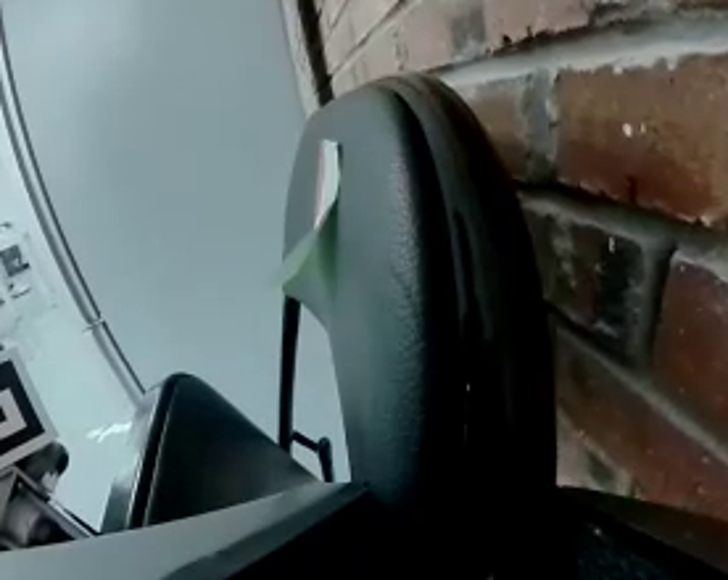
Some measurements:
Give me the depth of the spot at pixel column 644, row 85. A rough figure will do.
3 inches
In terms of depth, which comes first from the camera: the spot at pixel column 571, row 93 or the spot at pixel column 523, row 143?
the spot at pixel column 571, row 93
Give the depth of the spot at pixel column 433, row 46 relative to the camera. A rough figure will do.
9 inches
